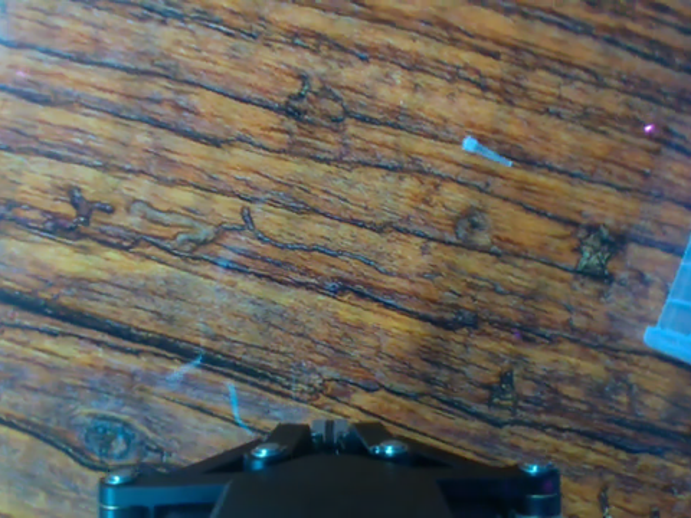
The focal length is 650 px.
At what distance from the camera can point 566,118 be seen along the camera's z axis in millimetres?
300

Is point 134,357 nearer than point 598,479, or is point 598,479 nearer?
point 134,357

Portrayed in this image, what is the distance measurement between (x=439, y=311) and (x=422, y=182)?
60 mm

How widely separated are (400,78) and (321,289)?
101 millimetres

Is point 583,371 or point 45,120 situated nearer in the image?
point 45,120

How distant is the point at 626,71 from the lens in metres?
0.302

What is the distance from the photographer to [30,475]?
0.931ft

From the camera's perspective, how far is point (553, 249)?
304 mm

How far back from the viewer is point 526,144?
0.299m

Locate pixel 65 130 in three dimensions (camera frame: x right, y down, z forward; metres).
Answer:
(-0.119, -0.055, 0.276)

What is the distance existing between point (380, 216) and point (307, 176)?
3.8cm

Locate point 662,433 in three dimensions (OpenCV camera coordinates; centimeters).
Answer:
(15.3, 8.4, 31.6)

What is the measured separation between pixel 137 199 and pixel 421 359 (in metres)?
0.145

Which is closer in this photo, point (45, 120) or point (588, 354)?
point (45, 120)

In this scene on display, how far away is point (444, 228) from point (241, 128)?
10.1 cm

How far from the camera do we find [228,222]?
286 millimetres

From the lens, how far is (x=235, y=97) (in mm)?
283

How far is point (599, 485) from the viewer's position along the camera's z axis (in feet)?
1.031

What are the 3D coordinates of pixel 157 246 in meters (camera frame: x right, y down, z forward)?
(-0.082, -0.005, 0.283)

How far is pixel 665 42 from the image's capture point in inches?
11.95

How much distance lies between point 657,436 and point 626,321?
5.8 centimetres
